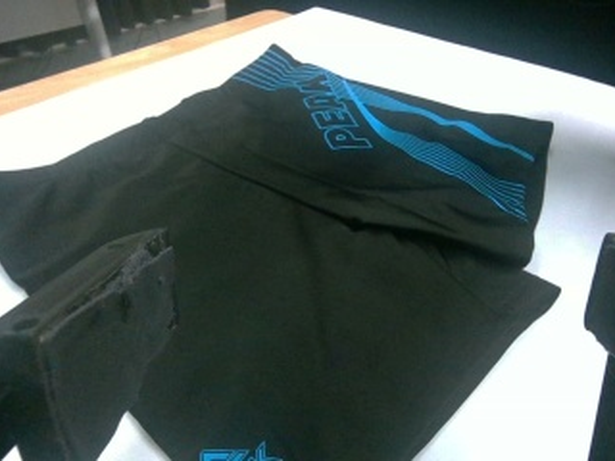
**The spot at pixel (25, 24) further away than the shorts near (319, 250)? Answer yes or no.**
yes

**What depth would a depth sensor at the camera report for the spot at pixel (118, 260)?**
about 0.074 m

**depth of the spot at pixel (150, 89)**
about 0.446 m

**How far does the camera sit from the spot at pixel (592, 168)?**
about 0.355 m

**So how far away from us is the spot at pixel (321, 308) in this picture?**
about 0.234 m

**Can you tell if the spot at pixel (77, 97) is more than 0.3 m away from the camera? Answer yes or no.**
yes

